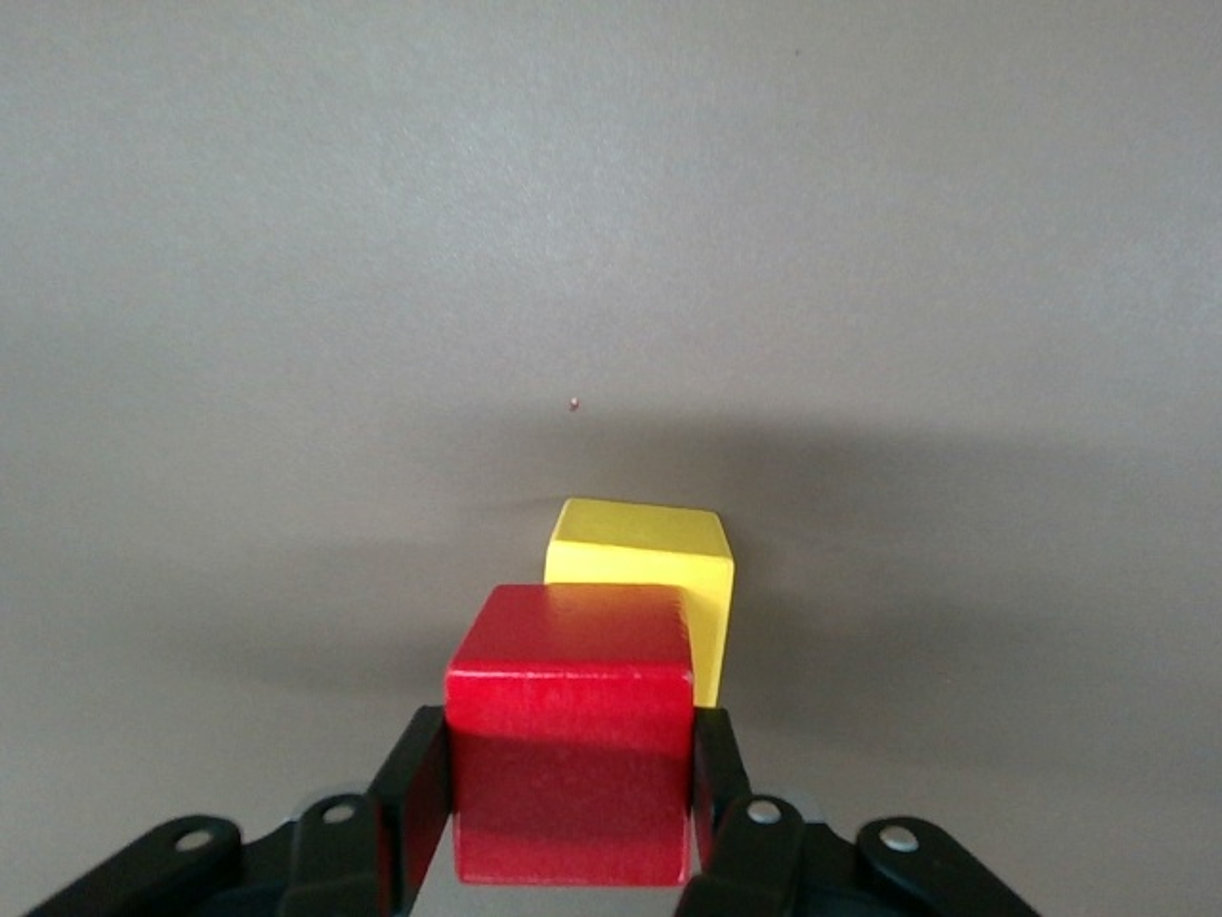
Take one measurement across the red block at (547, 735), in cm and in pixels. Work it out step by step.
Real span ≈ 4.7 cm
Edge pixels: (451, 735), (690, 735)
Span in the image = 690 - 451 = 239 px
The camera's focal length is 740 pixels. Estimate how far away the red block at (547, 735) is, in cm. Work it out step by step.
Depth = focal length × real span / span in the image = 740 × 4.7 / 239 = 14.6 cm
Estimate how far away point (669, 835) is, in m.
0.149
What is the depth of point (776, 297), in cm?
22.4
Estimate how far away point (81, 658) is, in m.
0.255
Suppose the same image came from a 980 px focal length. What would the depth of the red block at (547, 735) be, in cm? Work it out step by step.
Depth = focal length × real span / span in the image = 980 × 4.7 / 239 = 19.3 cm
